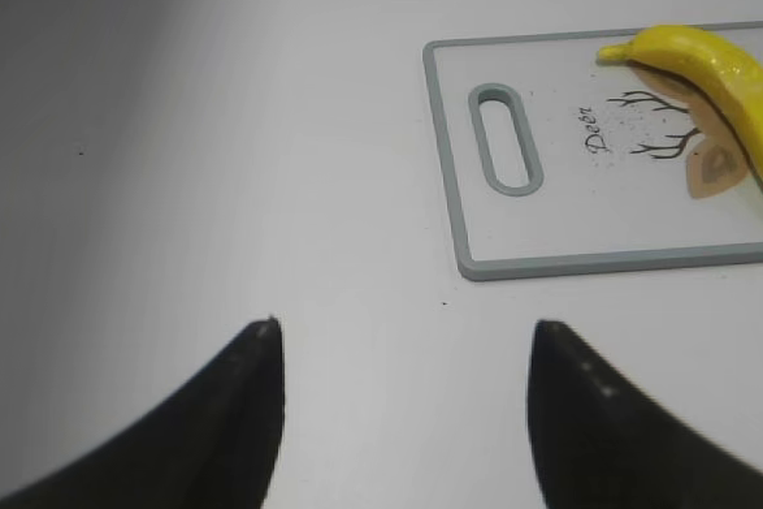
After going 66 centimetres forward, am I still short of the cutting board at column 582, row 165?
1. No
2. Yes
1
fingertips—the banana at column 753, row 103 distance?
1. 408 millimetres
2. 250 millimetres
1
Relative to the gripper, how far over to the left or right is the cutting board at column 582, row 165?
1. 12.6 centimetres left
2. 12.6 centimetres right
2
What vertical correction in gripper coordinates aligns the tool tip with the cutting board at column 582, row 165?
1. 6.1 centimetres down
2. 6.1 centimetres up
1
